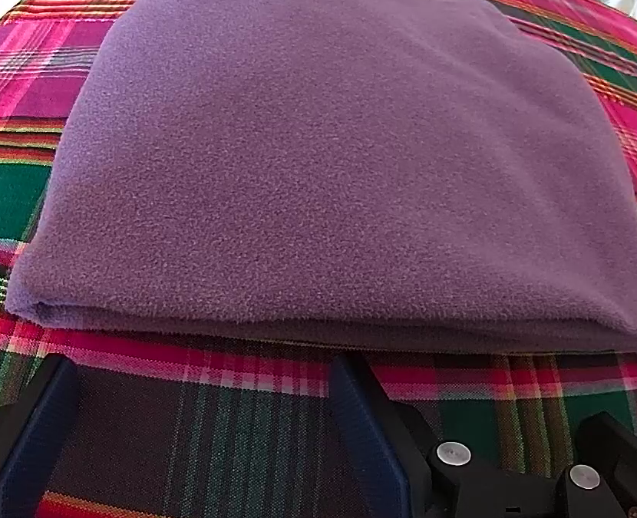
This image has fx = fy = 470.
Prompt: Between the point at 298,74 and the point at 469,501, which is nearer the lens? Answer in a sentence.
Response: That's the point at 469,501.

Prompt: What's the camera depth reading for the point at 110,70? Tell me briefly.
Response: Somewhere near 125mm.

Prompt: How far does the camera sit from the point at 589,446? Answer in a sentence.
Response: Its depth is about 126mm.

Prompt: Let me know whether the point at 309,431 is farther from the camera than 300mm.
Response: no

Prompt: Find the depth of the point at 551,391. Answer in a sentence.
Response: The camera is 140mm from the point at 551,391.

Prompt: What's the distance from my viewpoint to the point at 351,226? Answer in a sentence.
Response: It's 107mm away.

